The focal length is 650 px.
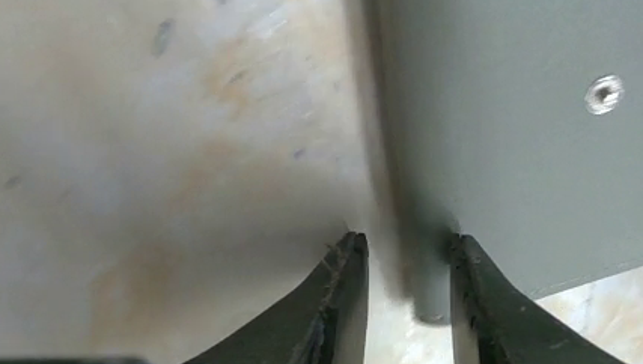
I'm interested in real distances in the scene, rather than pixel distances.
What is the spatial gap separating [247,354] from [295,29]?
7.1 centimetres

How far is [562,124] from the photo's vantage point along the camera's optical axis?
14.2 cm

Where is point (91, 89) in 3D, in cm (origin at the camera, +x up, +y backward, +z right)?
(1.6, -11.8, -3.9)

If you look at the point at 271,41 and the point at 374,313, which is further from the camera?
the point at 374,313

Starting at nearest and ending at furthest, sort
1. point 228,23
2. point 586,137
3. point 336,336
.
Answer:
point 336,336, point 228,23, point 586,137

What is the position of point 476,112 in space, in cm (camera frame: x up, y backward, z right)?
(1.5, -13.5, 3.3)

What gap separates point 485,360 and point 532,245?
72 mm

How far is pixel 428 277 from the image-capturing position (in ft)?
0.510

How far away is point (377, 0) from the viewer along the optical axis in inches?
5.25

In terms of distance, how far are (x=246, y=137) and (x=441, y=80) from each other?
0.136 ft

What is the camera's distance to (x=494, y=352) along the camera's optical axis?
8.5 cm

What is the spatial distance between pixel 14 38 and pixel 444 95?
0.255 feet

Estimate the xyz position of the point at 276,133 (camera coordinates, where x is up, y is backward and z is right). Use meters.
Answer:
(0.010, -0.137, -0.009)

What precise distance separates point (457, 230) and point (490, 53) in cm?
4.2

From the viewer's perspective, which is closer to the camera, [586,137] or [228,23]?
[228,23]

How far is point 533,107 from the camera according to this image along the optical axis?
0.138 metres

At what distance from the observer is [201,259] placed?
13.7 cm

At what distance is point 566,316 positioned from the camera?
0.203 meters

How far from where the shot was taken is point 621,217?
15.9cm

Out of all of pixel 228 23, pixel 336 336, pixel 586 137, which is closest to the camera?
pixel 336 336

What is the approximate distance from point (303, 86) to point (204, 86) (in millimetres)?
21

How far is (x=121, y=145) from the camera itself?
12.3 centimetres

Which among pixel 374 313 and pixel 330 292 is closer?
pixel 330 292
